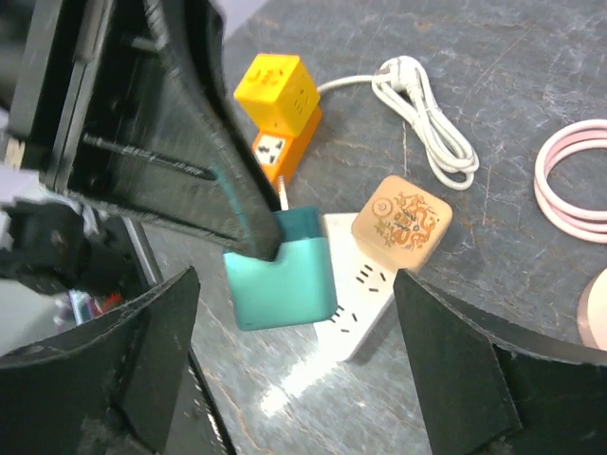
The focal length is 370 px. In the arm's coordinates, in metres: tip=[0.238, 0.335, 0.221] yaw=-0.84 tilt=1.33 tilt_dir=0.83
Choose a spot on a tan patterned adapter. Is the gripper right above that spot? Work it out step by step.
Tan patterned adapter: pixel (400, 223)
Spot straight below the gripper: (296, 280)
Offset right in the image ≈ 0.034 m
Offset up in the image ≈ 0.072 m
Image right, in the arm's axes = (cos(yaw), sin(yaw)) = (cos(-0.84), sin(-0.84)) = (0.667, -0.745)
Image up, in the arm's axes = (-sin(yaw), cos(yaw)) = (0.745, 0.667)
Move = offset right · image right + offset up · image up = 0.034 · (0.667, -0.745) + 0.072 · (0.745, 0.667) = (0.076, 0.023) m
Goal = tip + move = (0.238, 0.335) + (0.076, 0.023) = (0.314, 0.358) m
Distance to move = √(0.076² + 0.023²) = 0.079 m
Lined up (within 0.02 m)? 0.079 ≥ 0.02, so no
